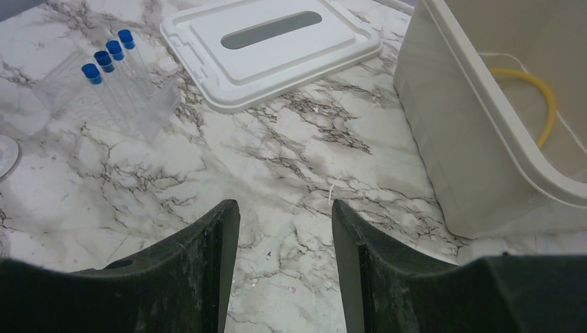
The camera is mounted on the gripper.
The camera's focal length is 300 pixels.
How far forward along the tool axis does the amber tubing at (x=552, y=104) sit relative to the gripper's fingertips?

The amber tubing at (x=552, y=104): 21.7 cm.

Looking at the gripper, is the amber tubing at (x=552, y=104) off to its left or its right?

Pretty sure it's right.

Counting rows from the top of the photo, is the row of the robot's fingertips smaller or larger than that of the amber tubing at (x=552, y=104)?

The row number is larger for the robot's fingertips.

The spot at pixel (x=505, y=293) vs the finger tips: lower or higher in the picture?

The spot at pixel (x=505, y=293) is lower in the picture.

